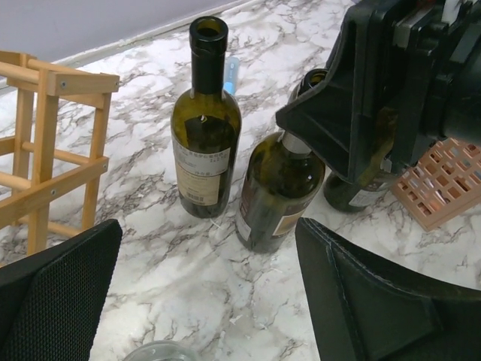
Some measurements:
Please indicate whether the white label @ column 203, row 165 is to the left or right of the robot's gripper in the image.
left

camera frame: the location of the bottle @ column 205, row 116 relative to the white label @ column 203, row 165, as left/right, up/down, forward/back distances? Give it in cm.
0.5 to the right / 4.3 up / 4.1 back

